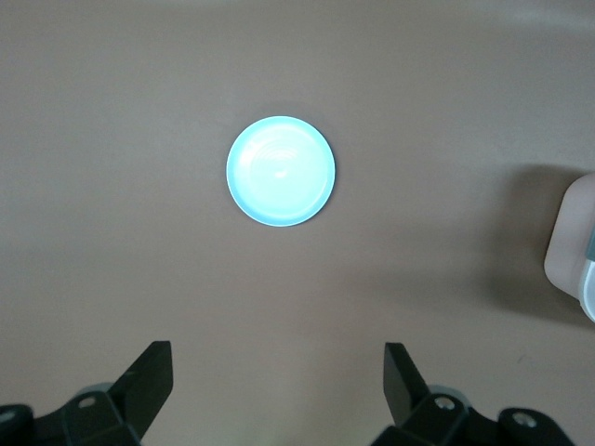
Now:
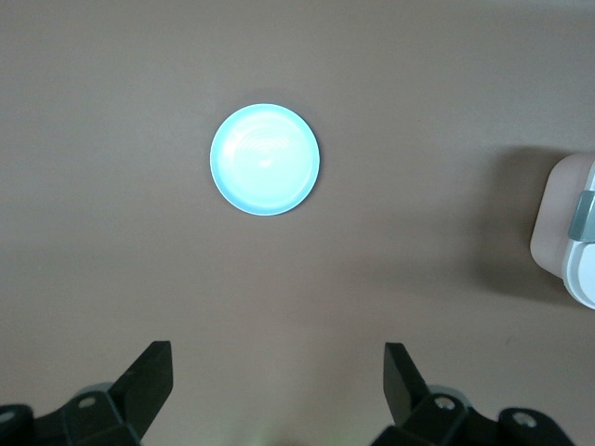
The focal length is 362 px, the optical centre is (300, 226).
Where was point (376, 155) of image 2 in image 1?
[391, 170]
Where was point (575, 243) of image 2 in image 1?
[592, 264]
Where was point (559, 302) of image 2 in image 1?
[574, 323]
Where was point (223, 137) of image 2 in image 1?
[240, 147]
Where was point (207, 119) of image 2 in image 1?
[225, 129]
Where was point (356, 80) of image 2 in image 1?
[373, 95]
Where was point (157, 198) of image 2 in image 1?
[172, 206]
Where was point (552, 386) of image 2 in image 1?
[565, 408]
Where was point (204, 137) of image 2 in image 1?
[222, 147]
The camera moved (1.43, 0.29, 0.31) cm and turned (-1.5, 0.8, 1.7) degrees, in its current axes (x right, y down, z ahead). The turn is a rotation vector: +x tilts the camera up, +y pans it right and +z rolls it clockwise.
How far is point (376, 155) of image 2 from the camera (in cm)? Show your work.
Match in image 1: (391, 170)
Lens distortion: small
With the camera's turn undone = (391, 170) rotated by (1.5, -0.8, -1.7) degrees = (384, 158)
Disparity in x = 384 − 376 = 8 px, too small to triangulate
Depth by eye ≈ 61.0 cm
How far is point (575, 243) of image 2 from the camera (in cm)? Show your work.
Match in image 1: (592, 264)
Lens distortion: small
With the camera's turn undone = (592, 264) rotated by (1.5, -0.8, -1.7) degrees = (584, 246)
Disparity in x = 584 − 575 = 9 px, too small to triangulate
Depth by eye ≈ 46.5 cm
